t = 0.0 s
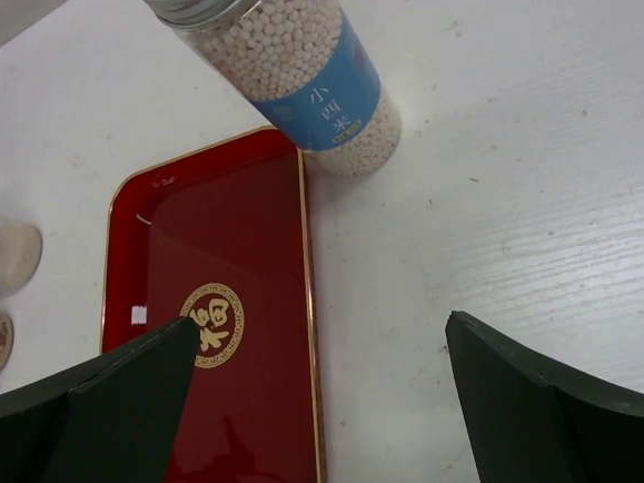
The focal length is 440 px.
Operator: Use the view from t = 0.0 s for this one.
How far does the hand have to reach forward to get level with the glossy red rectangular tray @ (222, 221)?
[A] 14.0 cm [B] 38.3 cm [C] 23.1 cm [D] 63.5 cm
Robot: A
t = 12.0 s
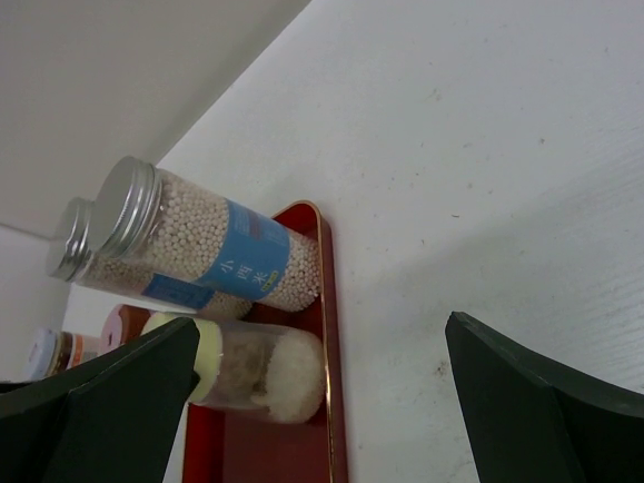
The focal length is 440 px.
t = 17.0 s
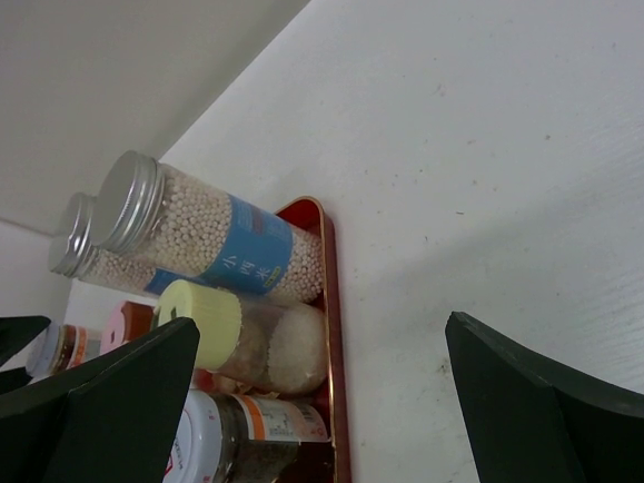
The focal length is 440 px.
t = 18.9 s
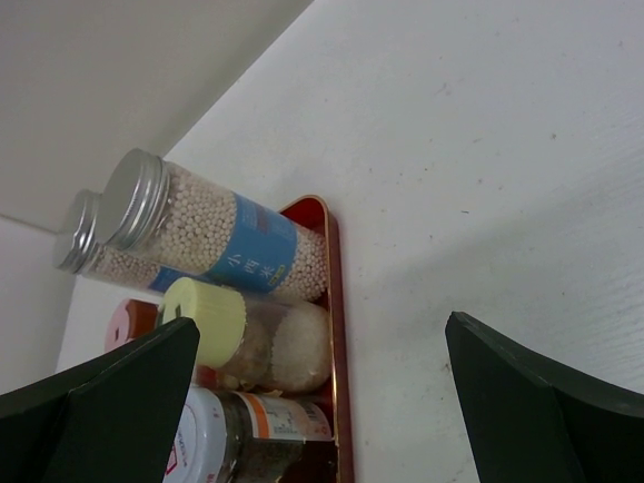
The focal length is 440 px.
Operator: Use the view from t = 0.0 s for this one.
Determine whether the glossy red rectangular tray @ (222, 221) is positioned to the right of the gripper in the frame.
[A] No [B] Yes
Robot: A
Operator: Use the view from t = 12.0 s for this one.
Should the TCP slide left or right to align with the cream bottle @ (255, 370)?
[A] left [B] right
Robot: A
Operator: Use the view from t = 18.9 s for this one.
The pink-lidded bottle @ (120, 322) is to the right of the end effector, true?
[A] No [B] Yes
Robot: A
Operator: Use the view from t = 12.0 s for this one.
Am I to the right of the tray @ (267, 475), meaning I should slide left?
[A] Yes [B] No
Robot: A
